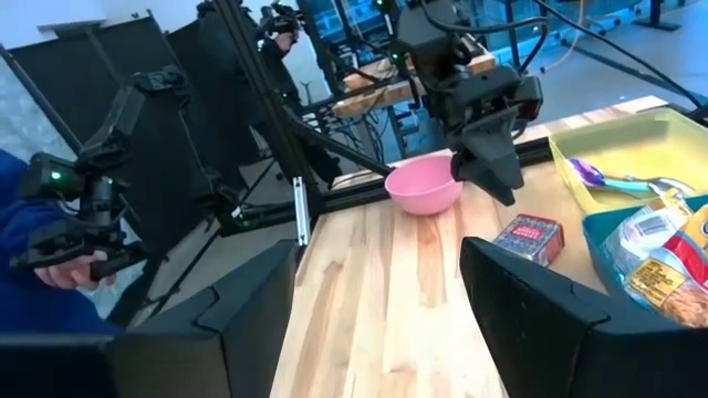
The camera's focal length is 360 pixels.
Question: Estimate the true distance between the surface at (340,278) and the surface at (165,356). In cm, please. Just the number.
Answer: 58.7

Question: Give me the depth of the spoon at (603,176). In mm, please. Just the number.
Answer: 574

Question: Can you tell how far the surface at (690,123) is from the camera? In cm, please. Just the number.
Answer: 54.7

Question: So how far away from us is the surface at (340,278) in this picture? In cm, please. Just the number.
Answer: 61.8

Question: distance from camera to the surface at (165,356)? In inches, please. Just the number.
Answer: 1.7

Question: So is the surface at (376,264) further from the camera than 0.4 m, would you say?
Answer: yes

